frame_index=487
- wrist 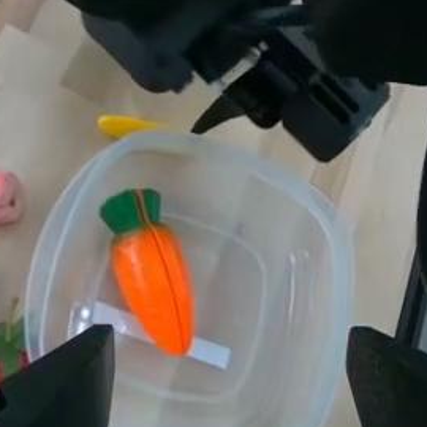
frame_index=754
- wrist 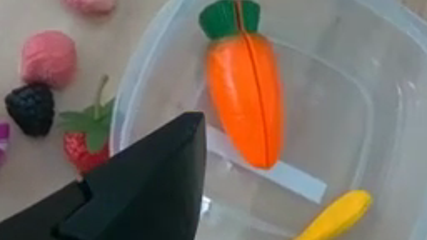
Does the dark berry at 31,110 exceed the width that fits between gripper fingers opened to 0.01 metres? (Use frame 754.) yep
